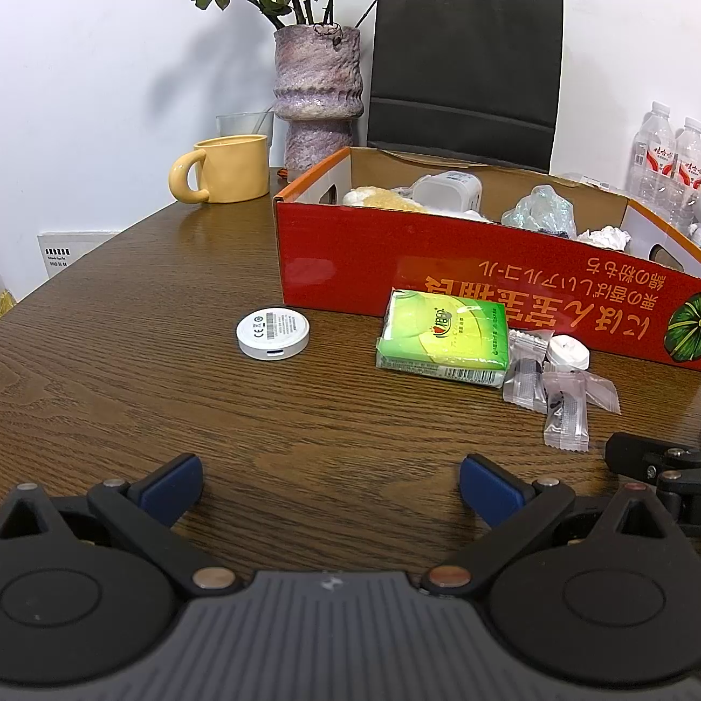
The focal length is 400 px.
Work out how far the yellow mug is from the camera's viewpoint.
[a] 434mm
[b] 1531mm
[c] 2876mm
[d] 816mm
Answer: [a]
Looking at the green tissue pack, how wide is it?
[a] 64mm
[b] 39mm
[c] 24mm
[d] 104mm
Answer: [a]
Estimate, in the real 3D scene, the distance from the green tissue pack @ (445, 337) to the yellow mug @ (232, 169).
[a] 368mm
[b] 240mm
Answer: [a]
